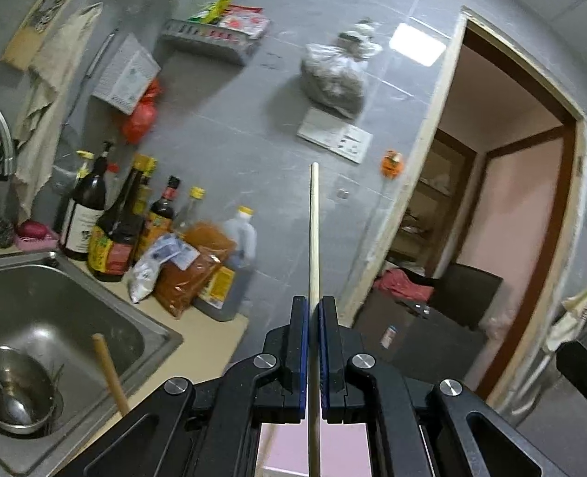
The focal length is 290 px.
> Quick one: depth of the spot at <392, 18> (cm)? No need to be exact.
65 cm.
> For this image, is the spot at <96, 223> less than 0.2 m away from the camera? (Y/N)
N.
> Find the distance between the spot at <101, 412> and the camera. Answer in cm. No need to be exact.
22 cm.
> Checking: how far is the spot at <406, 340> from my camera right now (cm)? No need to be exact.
106 cm.
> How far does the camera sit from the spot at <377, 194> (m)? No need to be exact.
0.69 m.
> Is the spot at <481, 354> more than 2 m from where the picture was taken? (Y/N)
N.
